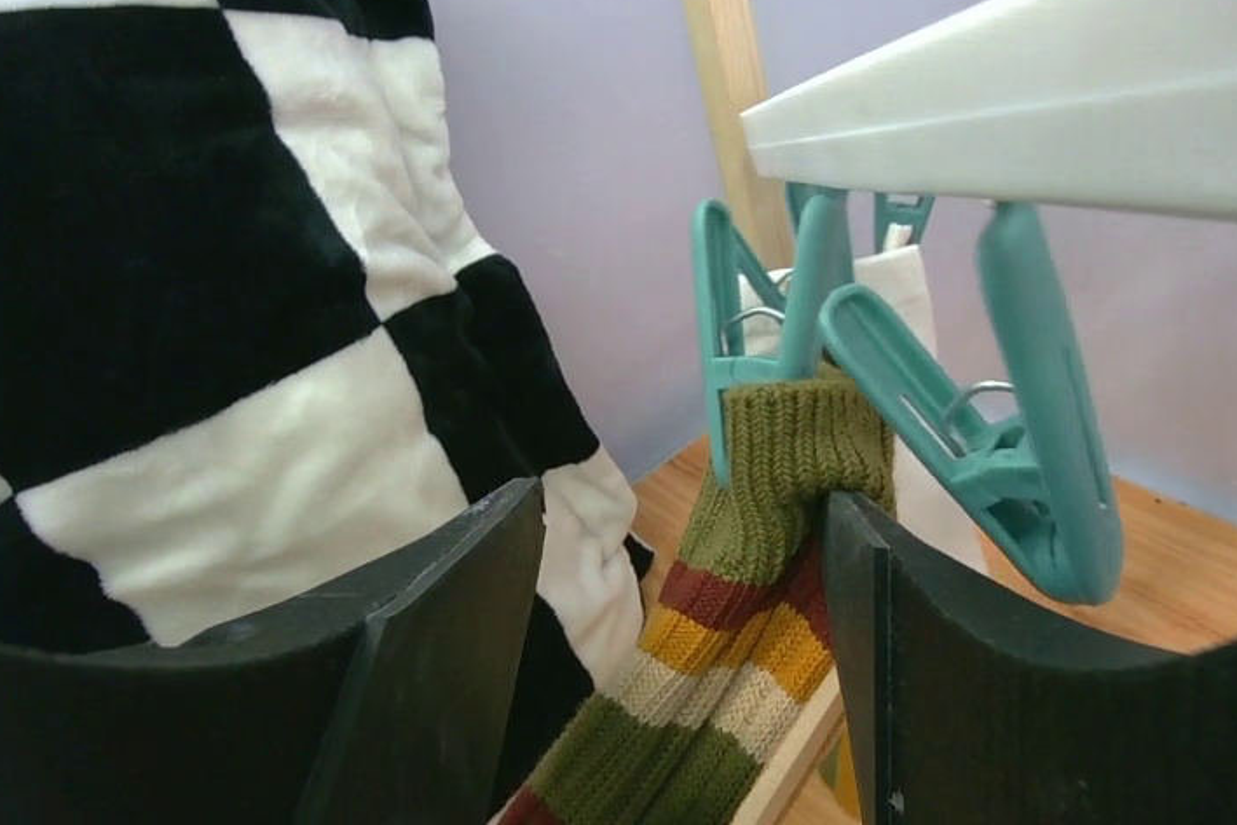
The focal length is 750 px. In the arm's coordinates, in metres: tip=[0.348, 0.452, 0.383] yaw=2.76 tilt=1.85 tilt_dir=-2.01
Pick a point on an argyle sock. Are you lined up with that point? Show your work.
Argyle sock: at (686, 684)
Where the gripper would land if it went straight down: (685, 523)
Gap right in the image ≈ -0.003 m
Gap up in the image ≈ -0.028 m
Image right, in the arm's axes = (cos(yaw), sin(yaw)) = (cos(2.76), sin(2.76)) = (-0.928, 0.372)
Image up, in the arm's axes = (-sin(yaw), cos(yaw)) = (-0.372, -0.928)
Move = gap right · image right + gap up · image up = -0.003 · (-0.928, 0.372) + (-0.028) · (-0.372, -0.928) = (0.013, 0.025) m
New position = tip + move = (0.348, 0.452) + (0.013, 0.025) = (0.361, 0.477) m
Distance to move = √(0.013² + 0.025²) = 0.028 m
Lined up (within 0.02 m)? 0.028 ≥ 0.02, so no
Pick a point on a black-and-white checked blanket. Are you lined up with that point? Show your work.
Black-and-white checked blanket: at (271, 381)
Where the gripper would land if it went straight down: (685, 523)
Gap right in the image ≈ -0.188 m
Gap up in the image ≈ 0.152 m
Image right, in the arm's axes = (cos(yaw), sin(yaw)) = (cos(2.76), sin(2.76)) = (-0.928, 0.372)
Image up, in the arm's axes = (-sin(yaw), cos(yaw)) = (-0.372, -0.928)
Move = gap right · image right + gap up · image up = -0.188 · (-0.928, 0.372) + 0.152 · (-0.372, -0.928) = (0.118, -0.211) m
New position = tip + move = (0.348, 0.452) + (0.118, -0.211) = (0.466, 0.241) m
Distance to move = √(0.118² + (-0.211)²) = 0.242 m
Lined up (within 0.02 m)? 0.242 ≥ 0.02, so no
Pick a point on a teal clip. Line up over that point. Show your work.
Teal clip: at (1016, 475)
Where the gripper would land if it went straight down: (685, 523)
Gap right in the image ≈ 0.061 m
Gap up in the image ≈ -0.013 m (measured in the arm's xy plane; from this camera angle, the point appears above the landing spot)
Image right, in the arm's axes = (cos(yaw), sin(yaw)) = (cos(2.76), sin(2.76)) = (-0.928, 0.372)
Image up, in the arm's axes = (-sin(yaw), cos(yaw)) = (-0.372, -0.928)
Move = gap right · image right + gap up · image up = 0.061 · (-0.928, 0.372) + (-0.013) · (-0.372, -0.928) = (-0.052, 0.035) m
New position = tip + move = (0.348, 0.452) + (-0.052, 0.035) = (0.296, 0.487) m
Distance to move = √((-0.052)² + 0.035²) = 0.063 m
Lined up already (within 0.02 m)? 0.063 ≥ 0.02, so no
